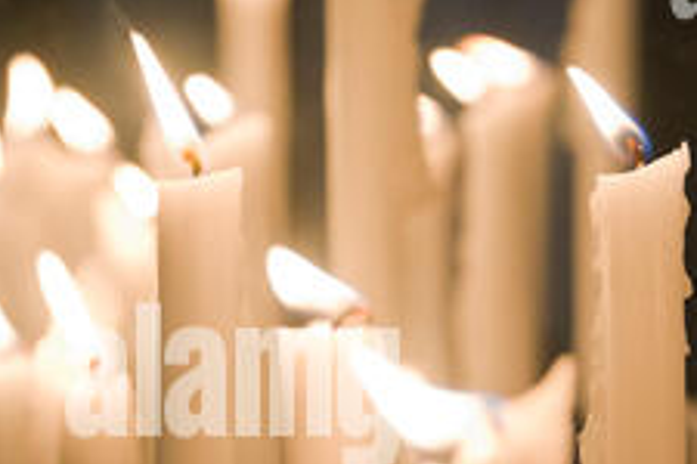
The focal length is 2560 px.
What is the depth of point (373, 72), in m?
0.69
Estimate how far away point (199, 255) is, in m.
0.57
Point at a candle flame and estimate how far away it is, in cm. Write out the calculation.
Position in the image: (168, 103)
Edge pixels: (134, 32), (196, 171)
Span in pixels = √((196 - 134)² + (171 - 32)²) = 152 px
Physical span ≈ 3.7 cm
Depth = focal length · physical span / span in pixels = 2560 · 3.7 / 152 = 62.3 cm
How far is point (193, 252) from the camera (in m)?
0.57
